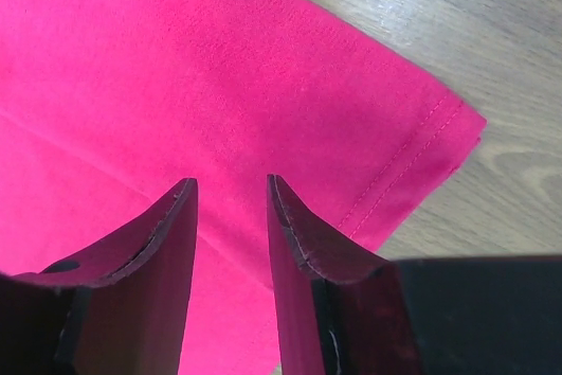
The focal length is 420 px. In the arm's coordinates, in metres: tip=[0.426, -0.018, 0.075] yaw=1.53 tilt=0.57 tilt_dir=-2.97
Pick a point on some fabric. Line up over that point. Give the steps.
Fabric: pixel (98, 58)
Going straight down, the gripper lands at: (247, 143)
Offset right in the image ≈ -0.066 m
Offset up in the image ≈ 0.038 m
Image right, in the arm's axes = (cos(yaw), sin(yaw)) = (cos(1.53), sin(1.53)) = (0.041, 0.999)
Image up, in the arm's axes = (-sin(yaw), cos(yaw)) = (-0.999, 0.041)
Move = offset right * image right + offset up * image up = -0.066 * (0.041, 0.999) + 0.038 * (-0.999, 0.041) = (-0.041, -0.064) m
Goal = tip + move = (0.426, -0.018) + (-0.041, -0.064) = (0.385, -0.082) m
Distance to move = sqrt((-0.041)^2 + (-0.064)^2) = 0.076 m
Already lined up (within 0.02 m)? 0.076 >= 0.02, so no
